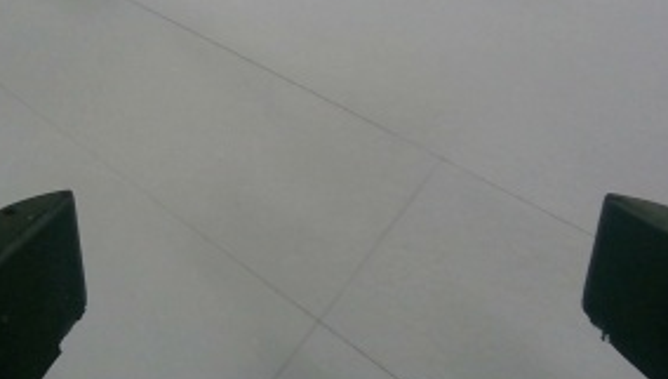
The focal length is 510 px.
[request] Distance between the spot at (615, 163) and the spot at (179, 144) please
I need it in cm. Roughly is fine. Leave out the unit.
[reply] 20
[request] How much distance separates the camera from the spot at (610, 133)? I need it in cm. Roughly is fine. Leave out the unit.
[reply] 24
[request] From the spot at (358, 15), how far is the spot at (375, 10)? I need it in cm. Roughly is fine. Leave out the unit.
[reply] 1
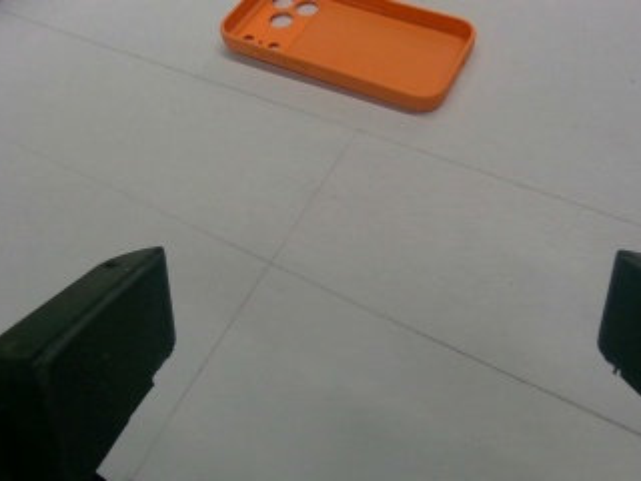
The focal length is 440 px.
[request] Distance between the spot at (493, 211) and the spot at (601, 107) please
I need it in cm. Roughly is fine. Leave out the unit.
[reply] 10
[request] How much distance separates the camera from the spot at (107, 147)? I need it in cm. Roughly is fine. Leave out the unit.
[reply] 26
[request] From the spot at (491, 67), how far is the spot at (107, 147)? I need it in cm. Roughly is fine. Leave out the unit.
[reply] 24
